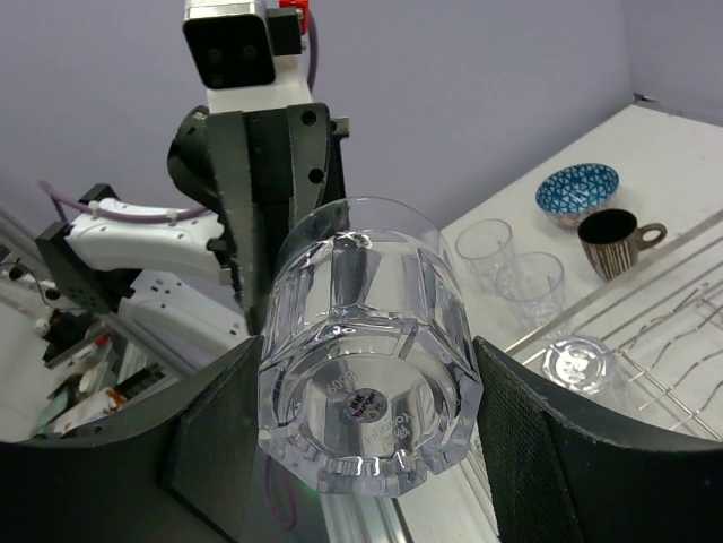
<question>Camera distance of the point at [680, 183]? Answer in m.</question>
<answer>0.646</answer>
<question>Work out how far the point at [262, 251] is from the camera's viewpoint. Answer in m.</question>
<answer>0.206</answer>
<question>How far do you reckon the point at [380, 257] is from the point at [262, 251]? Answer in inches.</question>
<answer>3.2</answer>
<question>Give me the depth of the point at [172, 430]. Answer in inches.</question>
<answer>2.8</answer>
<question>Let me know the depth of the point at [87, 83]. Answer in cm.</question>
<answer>59.7</answer>
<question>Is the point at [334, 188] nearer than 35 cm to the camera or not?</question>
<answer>Yes.</answer>
